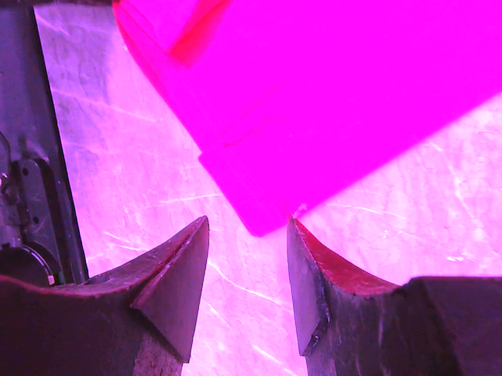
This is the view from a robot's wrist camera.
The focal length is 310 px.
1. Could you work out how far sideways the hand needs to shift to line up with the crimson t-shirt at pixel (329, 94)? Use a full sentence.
The off-center distance of the crimson t-shirt at pixel (329, 94) from the gripper centerline is 4.9 cm right.
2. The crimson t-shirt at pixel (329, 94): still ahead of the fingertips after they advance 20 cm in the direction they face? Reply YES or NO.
NO
